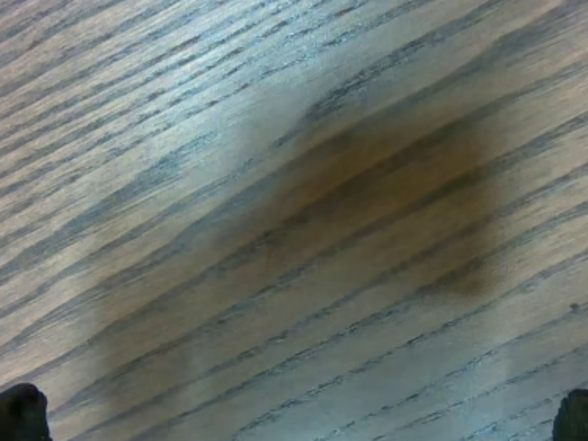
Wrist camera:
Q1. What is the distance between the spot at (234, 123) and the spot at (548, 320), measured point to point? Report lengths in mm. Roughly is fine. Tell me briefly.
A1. Best guess: 89 millimeters.

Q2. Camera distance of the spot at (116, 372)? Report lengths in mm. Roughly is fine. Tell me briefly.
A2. Around 132 millimeters.

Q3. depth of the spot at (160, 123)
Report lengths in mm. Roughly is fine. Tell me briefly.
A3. About 119 millimeters from the camera.

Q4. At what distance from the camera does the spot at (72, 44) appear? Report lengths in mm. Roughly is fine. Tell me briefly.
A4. Somewhere near 117 millimeters.

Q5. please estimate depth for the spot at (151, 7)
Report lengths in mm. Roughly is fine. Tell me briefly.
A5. About 114 millimeters from the camera.

